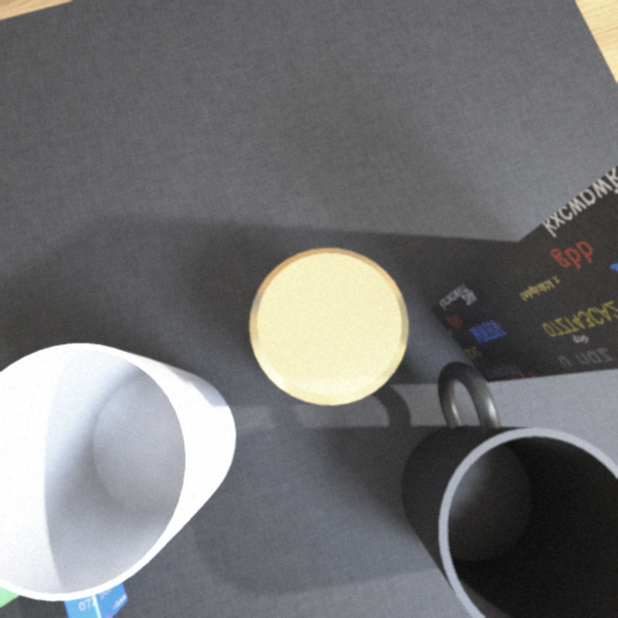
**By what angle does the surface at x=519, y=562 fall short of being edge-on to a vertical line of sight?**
2°.

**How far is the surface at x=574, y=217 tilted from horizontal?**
90°.

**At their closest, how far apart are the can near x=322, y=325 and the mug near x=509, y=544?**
3 cm.

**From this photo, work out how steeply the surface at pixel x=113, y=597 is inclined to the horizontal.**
90°.

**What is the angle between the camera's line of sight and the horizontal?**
79°.

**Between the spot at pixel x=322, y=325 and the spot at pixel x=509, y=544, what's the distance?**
20 cm.

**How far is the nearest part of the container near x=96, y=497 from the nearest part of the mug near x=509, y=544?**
11 cm.

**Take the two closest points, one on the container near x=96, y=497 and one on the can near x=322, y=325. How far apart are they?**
4 cm.

